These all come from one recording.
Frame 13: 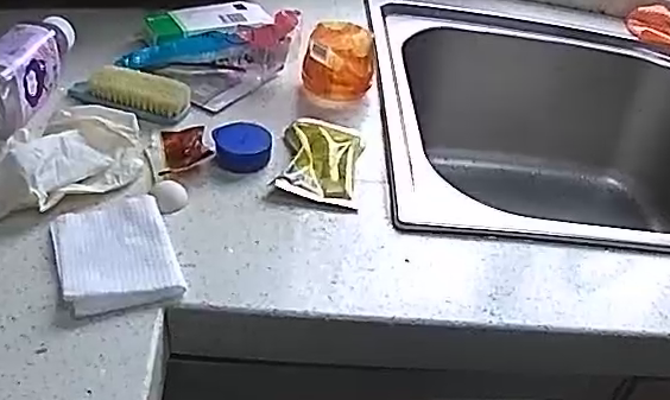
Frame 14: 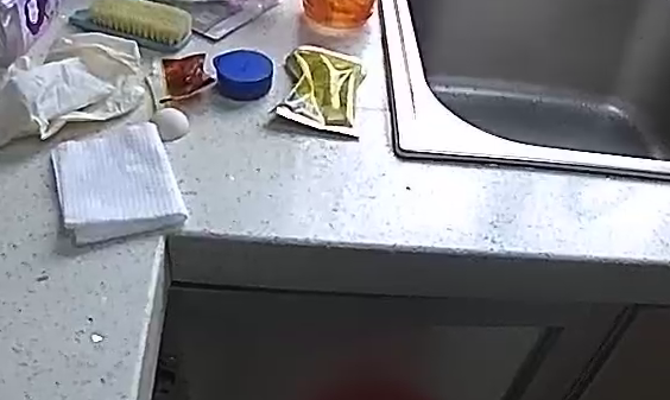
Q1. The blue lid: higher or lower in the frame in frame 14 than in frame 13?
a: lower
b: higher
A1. b

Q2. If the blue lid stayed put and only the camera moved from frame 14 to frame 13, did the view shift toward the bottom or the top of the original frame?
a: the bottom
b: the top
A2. b

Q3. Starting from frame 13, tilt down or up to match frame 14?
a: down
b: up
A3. a

